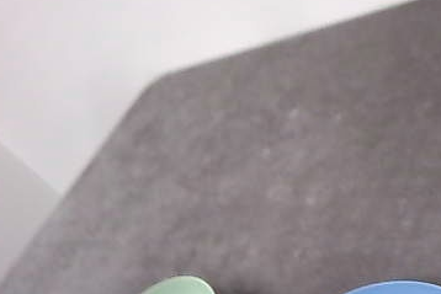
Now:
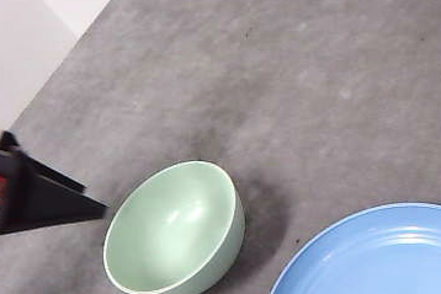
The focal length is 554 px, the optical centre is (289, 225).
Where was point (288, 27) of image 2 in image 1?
[254, 154]
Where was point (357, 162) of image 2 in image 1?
[329, 258]
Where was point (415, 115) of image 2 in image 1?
[375, 208]
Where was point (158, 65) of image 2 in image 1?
[139, 204]
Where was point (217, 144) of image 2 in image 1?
[198, 263]
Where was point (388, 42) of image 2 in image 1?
[343, 153]
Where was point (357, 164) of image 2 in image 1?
[329, 259]
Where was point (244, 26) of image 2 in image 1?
[215, 159]
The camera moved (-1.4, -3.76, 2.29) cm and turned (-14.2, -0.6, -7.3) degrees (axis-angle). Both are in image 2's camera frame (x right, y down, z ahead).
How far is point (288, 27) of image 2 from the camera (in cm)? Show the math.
Match in image 1: (254, 154)
Lens distortion: small
Without the rotation = (254, 154) rotated by (14.2, 0.6, 7.3) degrees = (277, 3)
Disparity in y = 3 - 27 = -24 px
Pixels from centre = 3 - 225 = -222 px
Depth = (focal length * move down - pixels from centre * move ahead) / disparity = (554 * (-3.76) - (-222) * 2.29) / (-24) = (-2083.04 - (-508.38)) / (-24) = -1574.66 / (-24) = 65.6 cm
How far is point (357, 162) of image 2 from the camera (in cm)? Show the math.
Match in image 1: (329, 258)
Lens distortion: small
Without the rotation = (329, 258) rotated by (14.2, 0.6, 7.3) degrees = (340, 125)
Disparity in y = 125 - 162 = -37 px
Pixels from centre = 125 - 225 = -100 px
Depth = (focal length * move down - pixels from centre * move ahead) / disparity = (554 * (-3.76) - (-100) * 2.29) / (-37) = (-2083.04 - (-229)) / (-37) = -1854.04 / (-37) = 50.1 cm
